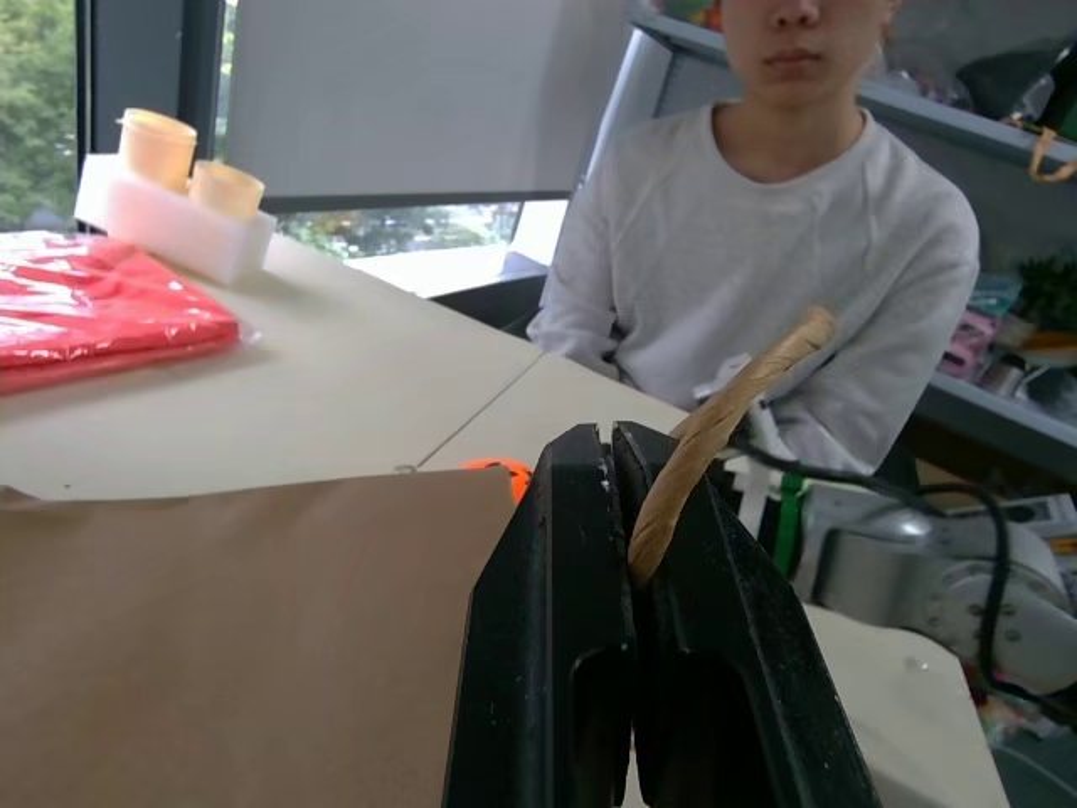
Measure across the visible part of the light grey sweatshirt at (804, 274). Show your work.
Real size ≈ 47.2 cm
Edges: (588, 182), (950, 336)
Size in the image = √((950 - 588)² + (336 - 182)²) = 393 px
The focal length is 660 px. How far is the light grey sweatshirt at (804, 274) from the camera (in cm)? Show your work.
Distance = focal length · real size / size in the image = 660 · 47.2 / 393 = 79.3 cm
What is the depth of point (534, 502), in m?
0.073
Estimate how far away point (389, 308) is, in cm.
69.4
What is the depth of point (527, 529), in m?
0.069
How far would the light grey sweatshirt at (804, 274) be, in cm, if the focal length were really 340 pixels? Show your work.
Distance = focal length · real size / size in the image = 340 · 47.2 / 393 = 40.8 cm
